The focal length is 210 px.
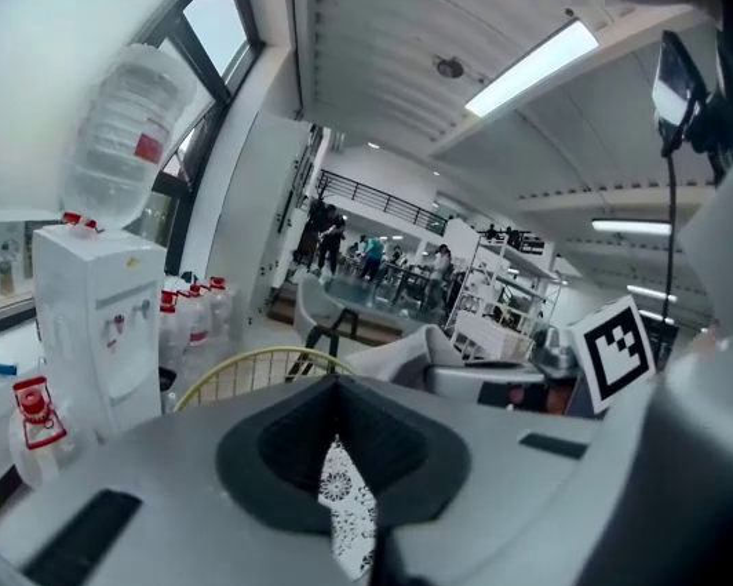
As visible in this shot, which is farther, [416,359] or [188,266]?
[188,266]

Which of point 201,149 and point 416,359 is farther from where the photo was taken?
point 201,149

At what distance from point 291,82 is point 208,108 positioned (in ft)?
3.13

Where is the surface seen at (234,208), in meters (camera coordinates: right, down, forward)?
(-1.033, -0.657, 1.351)

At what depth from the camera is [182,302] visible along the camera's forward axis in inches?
43.47

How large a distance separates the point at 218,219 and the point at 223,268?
412 mm

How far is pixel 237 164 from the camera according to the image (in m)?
1.23

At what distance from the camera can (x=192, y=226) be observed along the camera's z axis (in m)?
1.29

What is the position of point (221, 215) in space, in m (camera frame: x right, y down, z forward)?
(-1.154, -0.606, 1.337)

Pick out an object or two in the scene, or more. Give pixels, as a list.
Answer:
- patterned seat (347, 516)

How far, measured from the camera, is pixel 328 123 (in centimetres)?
215.9

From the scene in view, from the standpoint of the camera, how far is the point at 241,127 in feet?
3.68

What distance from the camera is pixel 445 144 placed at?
2.08m

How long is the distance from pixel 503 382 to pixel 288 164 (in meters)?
1.75

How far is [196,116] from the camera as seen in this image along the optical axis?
0.82 meters

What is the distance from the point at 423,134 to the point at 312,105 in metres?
1.52

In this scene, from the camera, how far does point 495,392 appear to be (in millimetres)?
156

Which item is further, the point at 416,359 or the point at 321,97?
the point at 321,97
